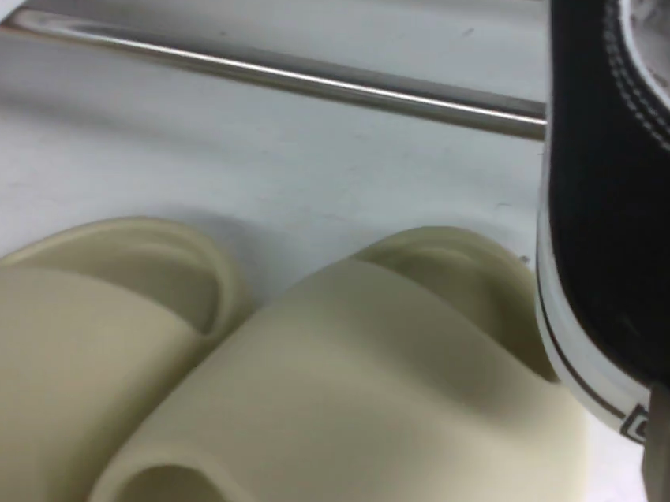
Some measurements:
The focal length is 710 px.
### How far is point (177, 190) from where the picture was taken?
about 29.4 centimetres

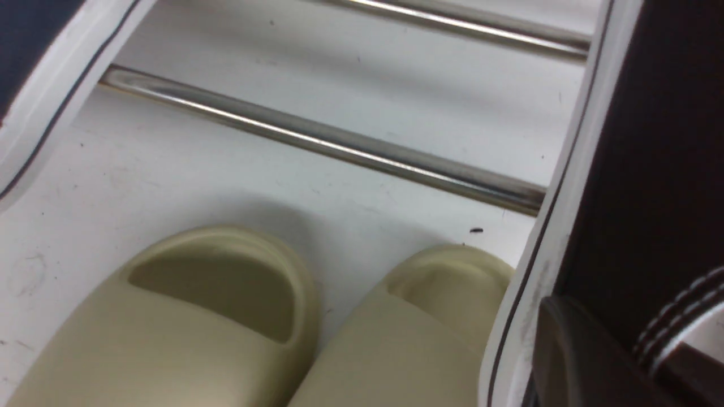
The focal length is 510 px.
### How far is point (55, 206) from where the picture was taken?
about 27.6 centimetres

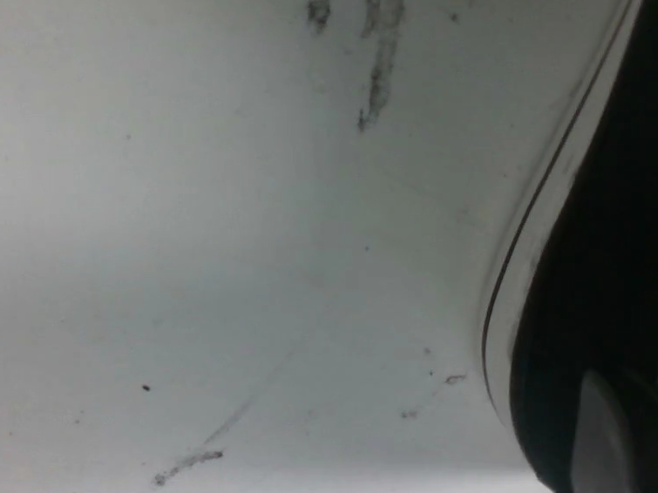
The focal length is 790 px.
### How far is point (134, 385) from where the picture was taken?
about 17.5 centimetres

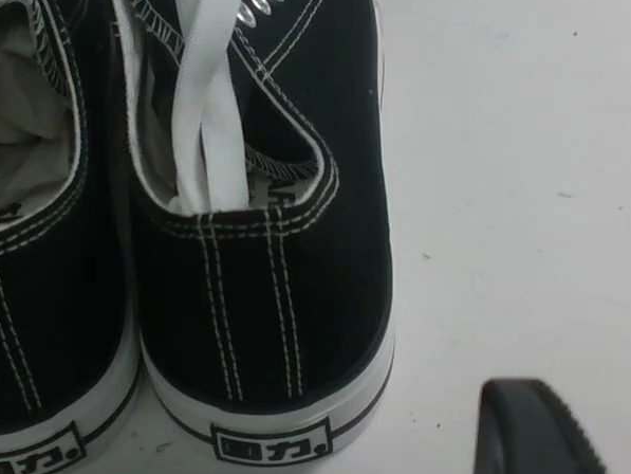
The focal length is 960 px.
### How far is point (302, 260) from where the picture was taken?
about 20.0 centimetres

